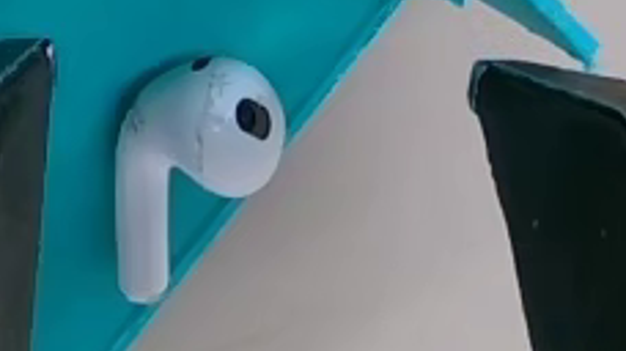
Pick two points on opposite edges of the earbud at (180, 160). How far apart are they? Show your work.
Real size ≈ 2.4 cm
Edge pixels: (116, 232), (260, 73)
Size in pixels = sqrt((260 - 116)^2 + (232 - 73)^2) = 215 px
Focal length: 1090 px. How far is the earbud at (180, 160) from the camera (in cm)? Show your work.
Depth = focal length * real size / size in pixels = 1090 * 2.4 / 215 = 12.2 cm
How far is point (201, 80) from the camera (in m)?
0.114
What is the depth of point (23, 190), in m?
0.091
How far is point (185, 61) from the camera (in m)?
0.120
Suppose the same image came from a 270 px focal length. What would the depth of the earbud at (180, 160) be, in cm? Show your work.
Depth = focal length * real size / size in pixels = 270 * 2.4 / 215 = 3.0 cm
